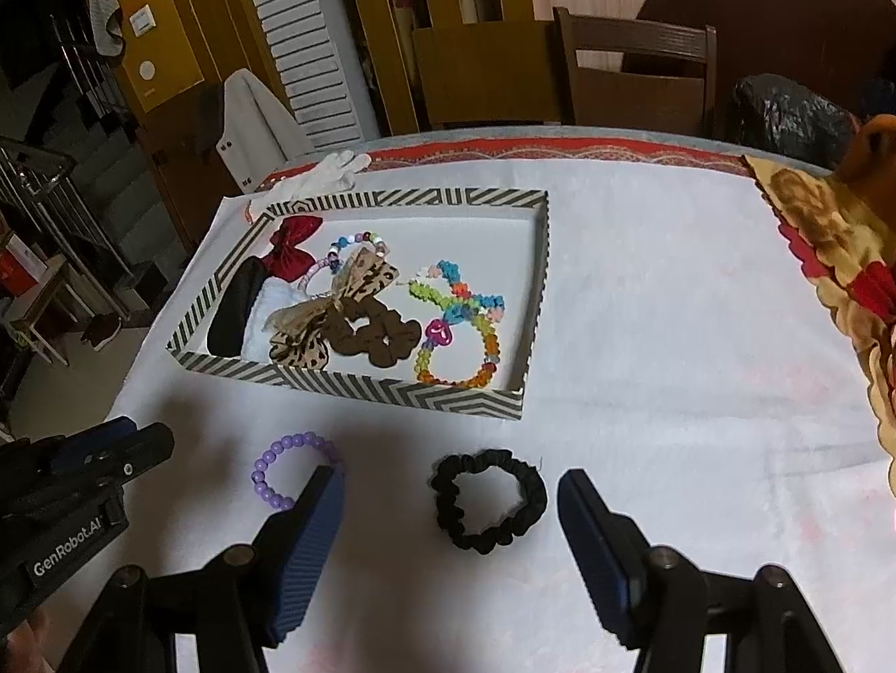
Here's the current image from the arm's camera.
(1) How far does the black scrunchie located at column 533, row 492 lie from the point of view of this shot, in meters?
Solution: The camera is 0.226 meters from the black scrunchie located at column 533, row 492.
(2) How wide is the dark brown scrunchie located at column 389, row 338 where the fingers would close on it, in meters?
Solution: I'd put it at 0.044 meters.
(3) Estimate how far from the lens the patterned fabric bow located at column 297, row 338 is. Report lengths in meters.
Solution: 0.284 meters or so.
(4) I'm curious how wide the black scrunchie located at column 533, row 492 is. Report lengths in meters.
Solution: Probably around 0.065 meters.
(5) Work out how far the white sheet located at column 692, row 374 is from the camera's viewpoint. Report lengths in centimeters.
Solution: 26.1 centimeters from the camera.
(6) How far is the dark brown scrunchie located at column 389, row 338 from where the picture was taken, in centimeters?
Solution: About 30.2 centimeters from the camera.
